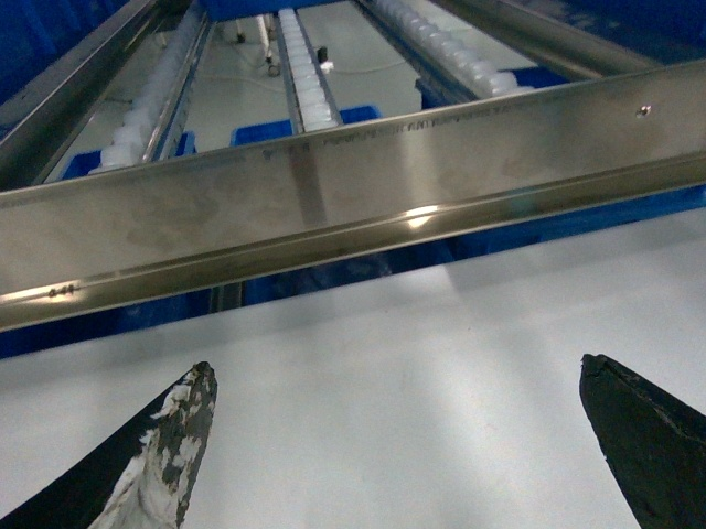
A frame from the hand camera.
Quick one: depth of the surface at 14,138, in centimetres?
32.2
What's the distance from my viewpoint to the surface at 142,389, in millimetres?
352
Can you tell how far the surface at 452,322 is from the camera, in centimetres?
37.4
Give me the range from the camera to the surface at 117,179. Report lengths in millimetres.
242
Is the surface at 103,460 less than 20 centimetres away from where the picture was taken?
Yes.
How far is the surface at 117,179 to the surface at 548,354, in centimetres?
32.2
